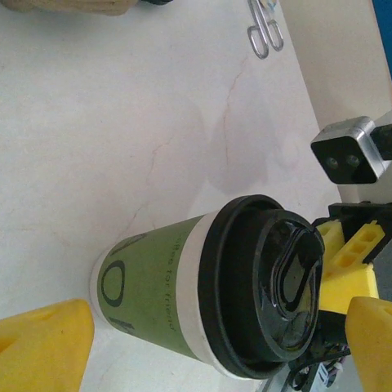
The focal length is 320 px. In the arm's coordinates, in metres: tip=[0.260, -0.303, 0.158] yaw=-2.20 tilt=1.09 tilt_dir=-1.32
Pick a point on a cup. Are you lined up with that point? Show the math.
Cup: at (172, 290)
Spot straight below the gripper: (24, 307)
Offset right in the image: about 0.026 m
Offset up in the image: about 0.008 m
Image right, in the arm's axes = (cos(yaw), sin(yaw)) = (cos(-2.20), sin(-2.20)) = (-0.589, -0.808)
Image up, in the arm's axes = (-sin(yaw), cos(yaw)) = (0.808, -0.589)
Move = offset right * image right + offset up * image up = 0.026 * (-0.589, -0.808) + 0.008 * (0.808, -0.589) = (-0.009, -0.026) m
Goal = tip + move = (0.260, -0.303) + (-0.009, -0.026) = (0.251, -0.329) m
Distance to move = sqrt((-0.009)^2 + (-0.026)^2) = 0.028 m
Lined up (within 0.02 m)? 0.028 >= 0.02, so no
